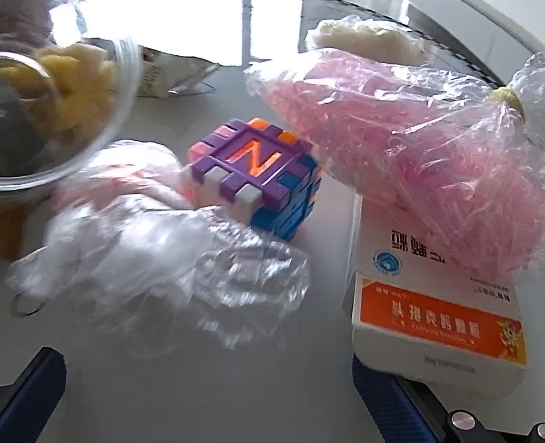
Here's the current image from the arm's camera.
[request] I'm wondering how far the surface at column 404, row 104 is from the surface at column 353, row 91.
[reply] 1.7 centimeters
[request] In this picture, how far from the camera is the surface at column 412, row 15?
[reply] 192.4 centimeters
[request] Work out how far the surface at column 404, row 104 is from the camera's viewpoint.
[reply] 10.3 centimeters
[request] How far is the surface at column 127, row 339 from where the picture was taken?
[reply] 10.2 centimeters
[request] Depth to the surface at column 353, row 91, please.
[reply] 10.7 centimeters
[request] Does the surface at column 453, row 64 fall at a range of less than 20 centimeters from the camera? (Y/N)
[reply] N
